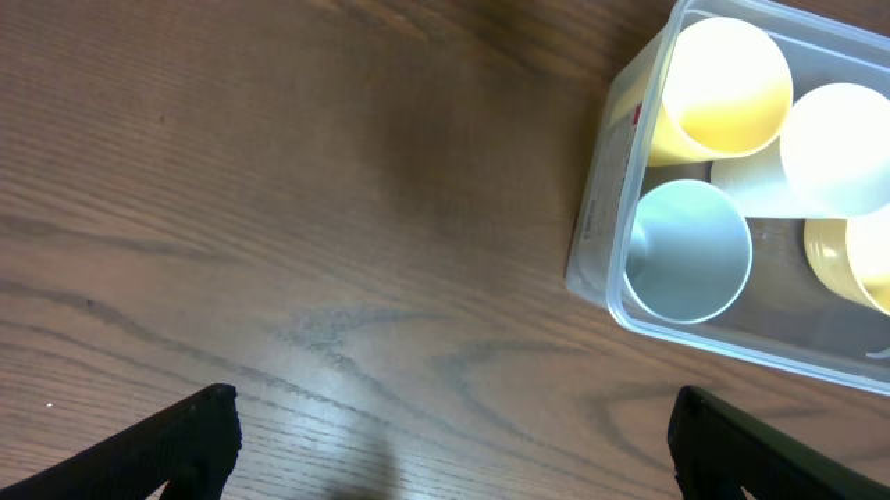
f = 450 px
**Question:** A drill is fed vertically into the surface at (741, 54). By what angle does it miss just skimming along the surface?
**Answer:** 38°

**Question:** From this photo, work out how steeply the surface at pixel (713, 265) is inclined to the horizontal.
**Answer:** 85°

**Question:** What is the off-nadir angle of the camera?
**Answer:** 6°

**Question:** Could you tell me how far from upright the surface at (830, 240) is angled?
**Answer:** 19°

